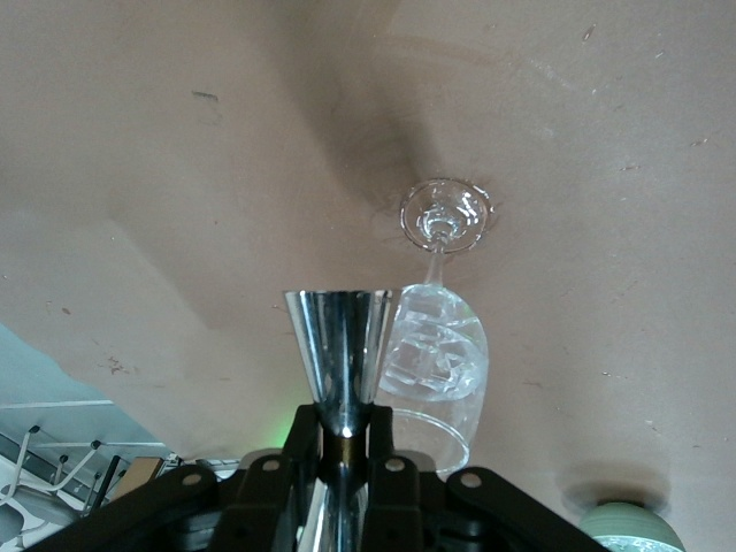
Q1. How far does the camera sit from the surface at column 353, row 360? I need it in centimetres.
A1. 14.7 cm

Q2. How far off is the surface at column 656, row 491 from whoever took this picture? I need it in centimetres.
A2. 57.1 cm

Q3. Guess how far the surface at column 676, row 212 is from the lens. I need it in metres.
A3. 0.311 m

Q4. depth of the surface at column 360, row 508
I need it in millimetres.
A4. 152 mm

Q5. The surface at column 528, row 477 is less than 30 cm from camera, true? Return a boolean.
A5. false

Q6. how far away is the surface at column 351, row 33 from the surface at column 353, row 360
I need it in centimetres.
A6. 22.2 cm

